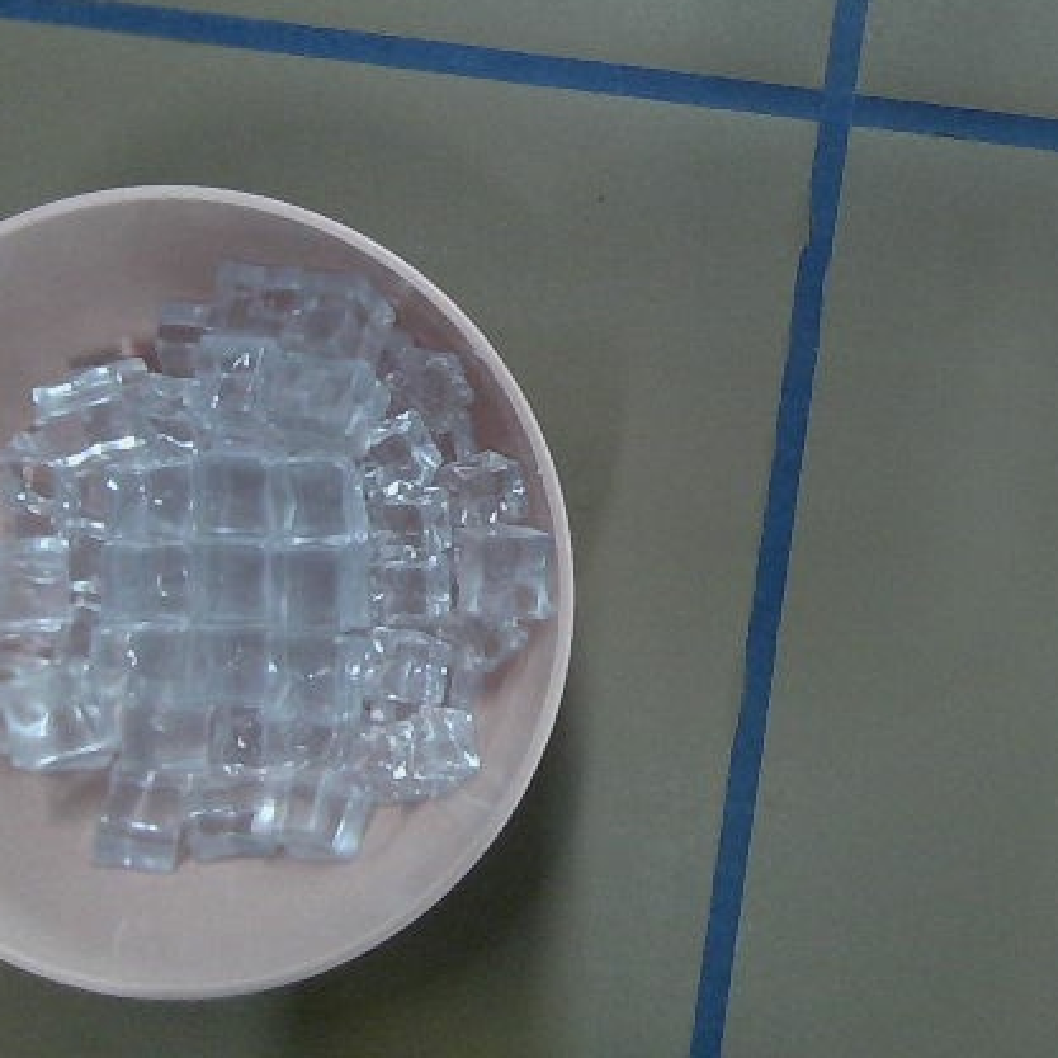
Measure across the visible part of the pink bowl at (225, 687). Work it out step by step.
True span: about 19.8 cm
Edge pixels: (225, 191), (225, 993)
Apparent span = 993 - 191 = 802 px
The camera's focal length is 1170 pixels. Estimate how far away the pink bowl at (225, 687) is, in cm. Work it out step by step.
Distance = focal length * true span / apparent span = 1170 * 19.8 / 802 = 28.9 cm
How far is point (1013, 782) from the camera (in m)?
0.380
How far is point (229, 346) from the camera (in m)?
0.327
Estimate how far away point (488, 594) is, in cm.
33.3
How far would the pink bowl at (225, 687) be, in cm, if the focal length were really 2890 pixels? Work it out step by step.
Distance = focal length * true span / apparent span = 2890 * 19.8 / 802 = 71.3 cm
